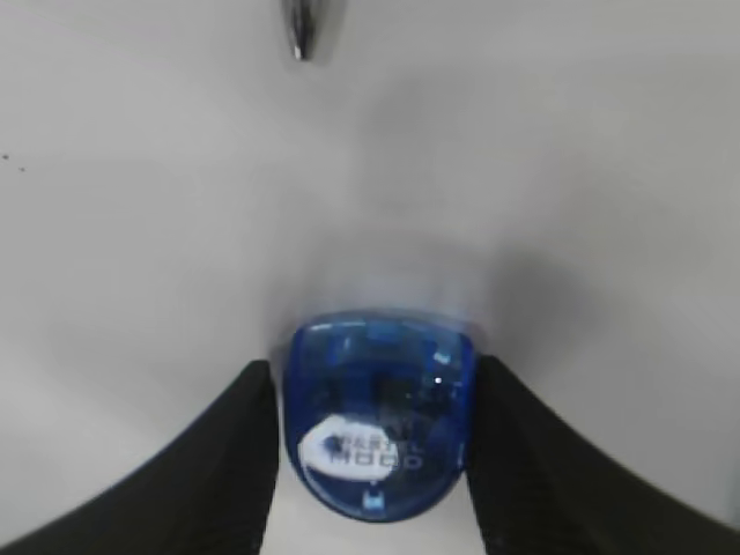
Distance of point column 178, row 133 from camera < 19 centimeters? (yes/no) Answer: yes
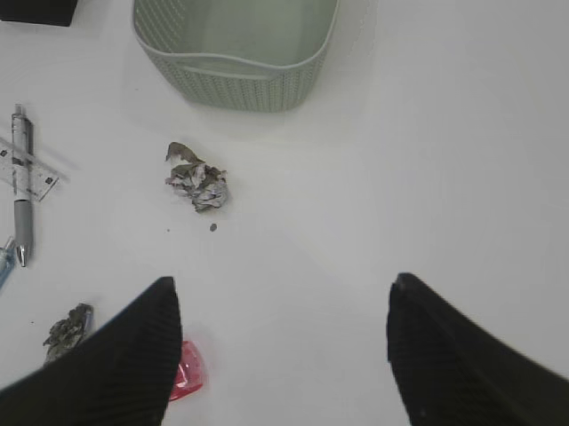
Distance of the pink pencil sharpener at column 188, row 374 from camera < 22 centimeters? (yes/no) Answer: no
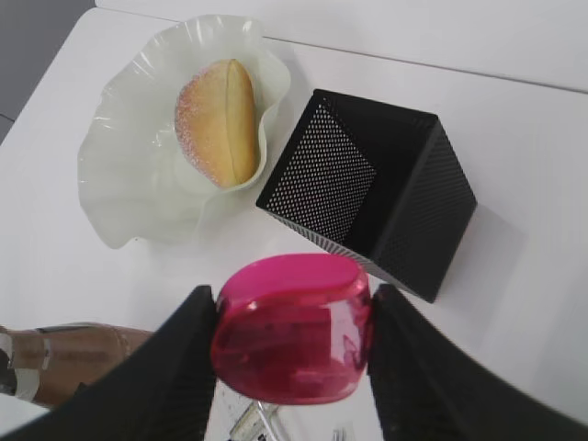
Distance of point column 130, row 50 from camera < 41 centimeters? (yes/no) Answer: no
